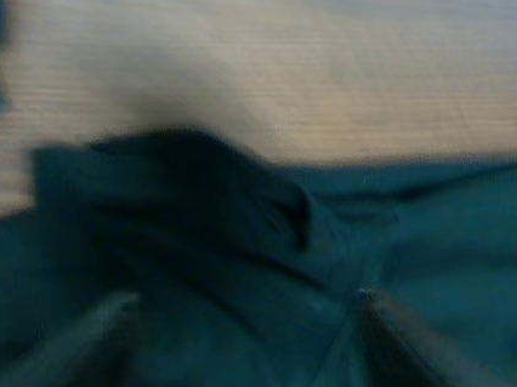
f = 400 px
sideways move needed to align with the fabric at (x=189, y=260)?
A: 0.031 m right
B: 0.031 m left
B

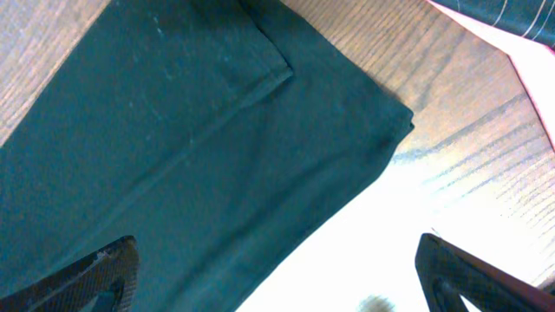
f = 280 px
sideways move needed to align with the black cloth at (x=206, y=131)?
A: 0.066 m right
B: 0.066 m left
B

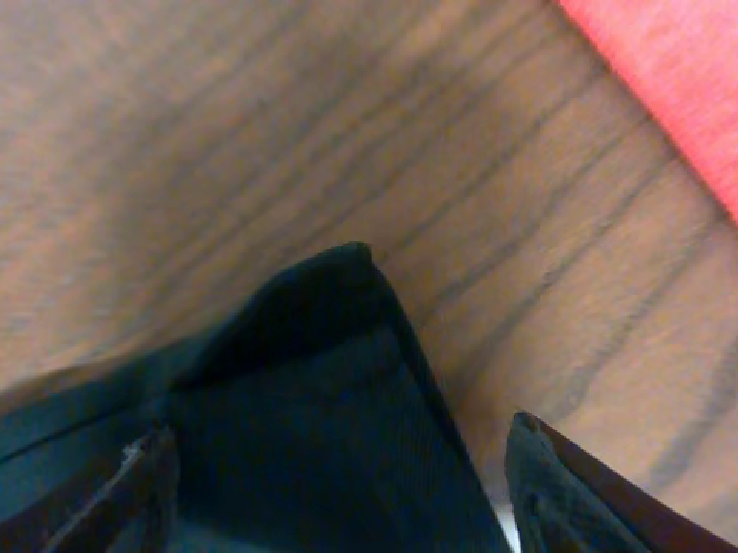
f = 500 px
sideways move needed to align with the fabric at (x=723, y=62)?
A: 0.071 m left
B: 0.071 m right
B

